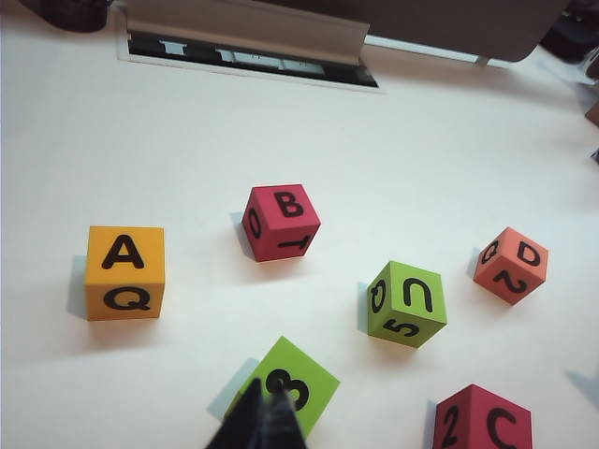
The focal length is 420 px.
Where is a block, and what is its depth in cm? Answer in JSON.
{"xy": [125, 256], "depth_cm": 30.0}
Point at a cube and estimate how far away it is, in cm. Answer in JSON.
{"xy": [406, 304], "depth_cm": 35.5}
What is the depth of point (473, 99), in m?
0.779
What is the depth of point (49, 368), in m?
0.286
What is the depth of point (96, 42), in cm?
53.1
